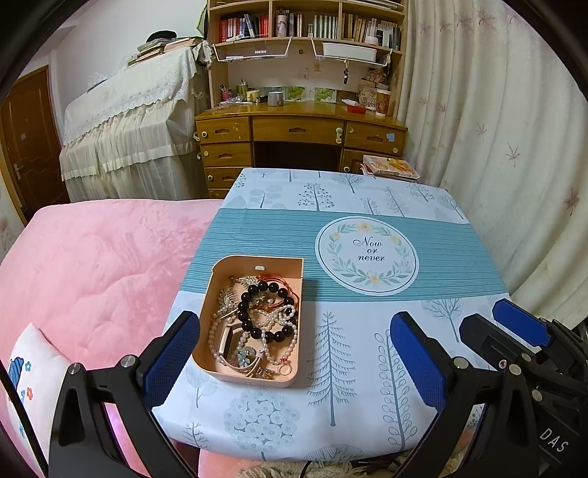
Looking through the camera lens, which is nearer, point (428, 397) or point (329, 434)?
point (428, 397)

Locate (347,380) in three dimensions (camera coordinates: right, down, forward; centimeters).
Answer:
(6.9, 16.6, 25.0)

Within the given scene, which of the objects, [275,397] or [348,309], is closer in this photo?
[275,397]

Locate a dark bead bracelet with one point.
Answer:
(257, 313)

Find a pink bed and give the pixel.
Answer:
[92, 264]

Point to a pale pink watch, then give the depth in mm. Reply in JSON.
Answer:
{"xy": [230, 344], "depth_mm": 269}

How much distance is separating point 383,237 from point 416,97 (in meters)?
1.01

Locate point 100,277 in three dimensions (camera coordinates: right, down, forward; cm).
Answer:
(-58.5, 8.3, 49.8)

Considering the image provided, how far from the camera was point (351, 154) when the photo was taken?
1.14 meters

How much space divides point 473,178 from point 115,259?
118.3cm

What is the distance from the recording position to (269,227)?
0.46 meters

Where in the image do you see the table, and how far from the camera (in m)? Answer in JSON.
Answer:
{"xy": [368, 191], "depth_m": 0.569}

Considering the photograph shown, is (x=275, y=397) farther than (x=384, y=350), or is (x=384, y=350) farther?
(x=384, y=350)

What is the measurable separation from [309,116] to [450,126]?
0.69 meters

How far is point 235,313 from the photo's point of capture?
0.31m

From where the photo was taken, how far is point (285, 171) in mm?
635

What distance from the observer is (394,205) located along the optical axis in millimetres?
526

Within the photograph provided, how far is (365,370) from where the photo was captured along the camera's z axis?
10.12 inches

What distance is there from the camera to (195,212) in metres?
0.70

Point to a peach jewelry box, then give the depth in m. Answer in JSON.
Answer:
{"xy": [257, 262], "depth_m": 0.340}

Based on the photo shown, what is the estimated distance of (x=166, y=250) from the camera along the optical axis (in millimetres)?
577

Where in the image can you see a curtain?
[496,146]

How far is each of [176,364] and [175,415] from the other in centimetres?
22.5
